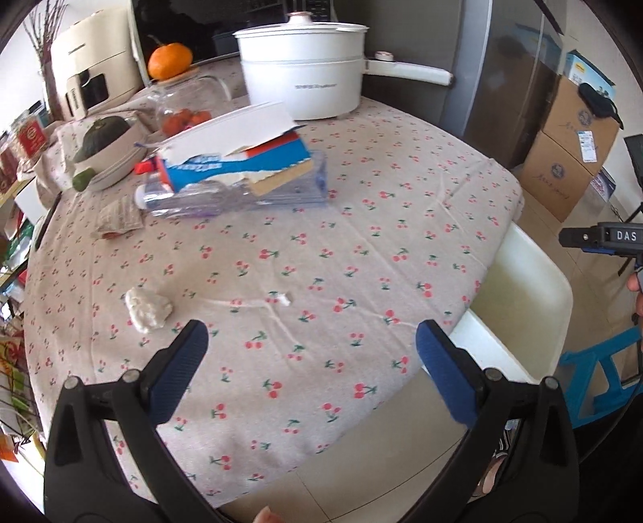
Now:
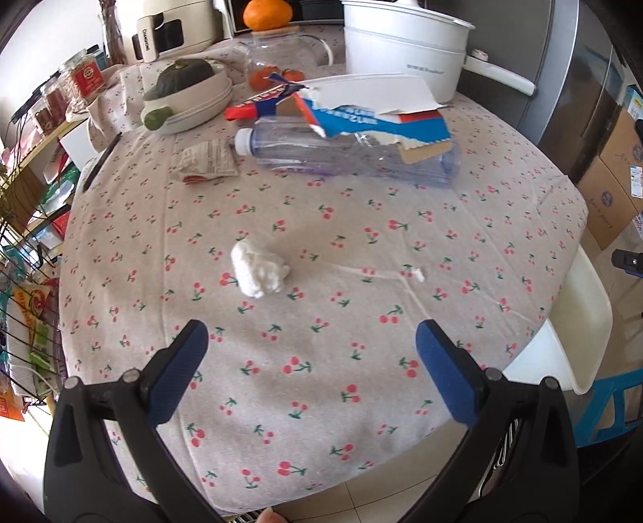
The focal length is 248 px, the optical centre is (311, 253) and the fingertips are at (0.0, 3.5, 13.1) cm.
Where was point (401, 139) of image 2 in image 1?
[247, 175]
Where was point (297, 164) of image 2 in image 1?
[181, 212]
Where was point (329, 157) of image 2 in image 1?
[210, 200]
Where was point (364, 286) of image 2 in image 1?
[232, 316]
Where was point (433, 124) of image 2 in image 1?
[285, 149]
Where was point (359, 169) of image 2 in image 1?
[237, 206]
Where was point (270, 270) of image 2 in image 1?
[147, 311]
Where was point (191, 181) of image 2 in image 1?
[108, 237]
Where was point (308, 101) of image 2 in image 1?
[164, 161]
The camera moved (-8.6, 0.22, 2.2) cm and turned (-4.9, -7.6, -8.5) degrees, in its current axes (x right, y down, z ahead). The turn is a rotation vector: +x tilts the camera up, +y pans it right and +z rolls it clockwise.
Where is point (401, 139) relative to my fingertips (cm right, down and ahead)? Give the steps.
Same point in image 1: (247, 175)
Lens distortion: too large to triangulate
Depth ~ 16.9 cm
Right of the camera ~ 7.0 cm
Down from the camera ~ -8.8 cm
From the fingertips = (right, down, depth) - fingertips = (7.0, -8.8, 16.9) - (0.0, 3.5, 13.1) = (7.0, -12.3, 3.8) cm
Between the fingers? no
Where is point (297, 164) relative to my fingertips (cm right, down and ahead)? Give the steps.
Same point in image 1: (181, 212)
Lens distortion: too large to triangulate
Depth ~ 23.6 cm
Right of the camera ~ -1.3 cm
Down from the camera ~ -8.8 cm
From the fingertips = (right, down, depth) - fingertips = (-1.3, -8.8, 23.6) - (0.0, 3.5, 13.1) = (-1.3, -12.3, 10.5) cm
Between the fingers? no
